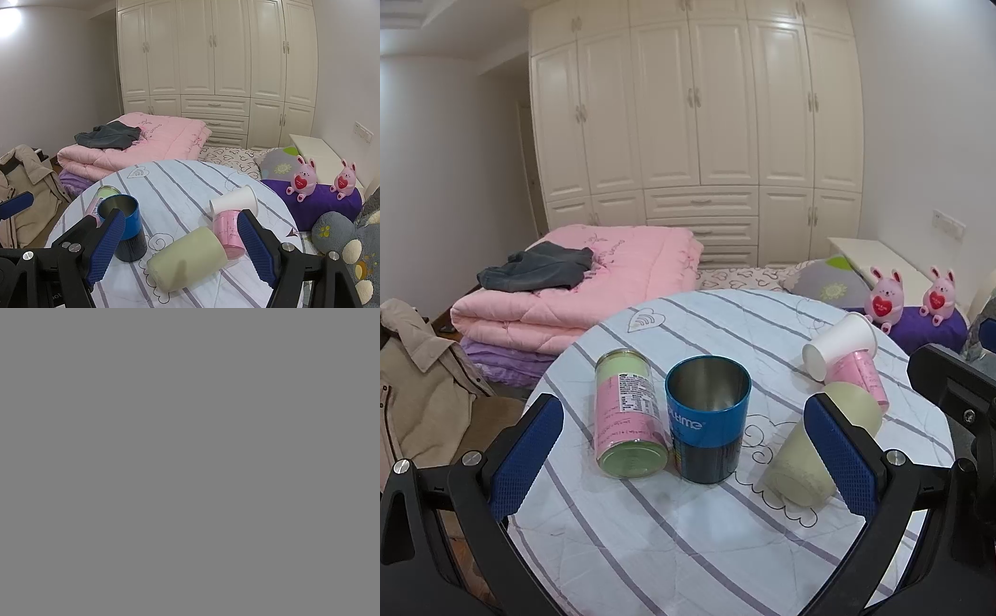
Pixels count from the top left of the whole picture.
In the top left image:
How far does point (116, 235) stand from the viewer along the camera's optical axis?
0.092 metres

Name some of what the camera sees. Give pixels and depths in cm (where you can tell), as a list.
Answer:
- round striped table [183,193]: 44.9 cm
- grey plush [366,245]
- pale green cup [187,258]: 21.4 cm
- white wardrobe [213,48]: 171.3 cm

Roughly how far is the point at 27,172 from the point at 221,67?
76.79 inches

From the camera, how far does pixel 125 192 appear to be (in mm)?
451

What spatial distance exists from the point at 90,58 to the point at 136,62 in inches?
52.44

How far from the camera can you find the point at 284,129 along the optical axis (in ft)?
6.224

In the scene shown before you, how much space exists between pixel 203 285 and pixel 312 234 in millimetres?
651

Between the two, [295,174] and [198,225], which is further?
[295,174]

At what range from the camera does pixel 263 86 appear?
1.765 meters

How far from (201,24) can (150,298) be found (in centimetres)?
219.3

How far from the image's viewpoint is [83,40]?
7.183 feet

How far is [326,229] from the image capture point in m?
0.522

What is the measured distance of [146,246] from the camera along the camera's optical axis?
289mm

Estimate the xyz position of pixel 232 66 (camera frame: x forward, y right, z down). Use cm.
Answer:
(175.6, 47.2, -96.0)

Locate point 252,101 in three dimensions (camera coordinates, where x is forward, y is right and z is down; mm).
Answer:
(1870, 702, -601)

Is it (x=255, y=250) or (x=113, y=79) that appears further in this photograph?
(x=113, y=79)

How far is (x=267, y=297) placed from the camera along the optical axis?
19.1 centimetres

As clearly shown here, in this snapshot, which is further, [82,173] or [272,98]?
[272,98]
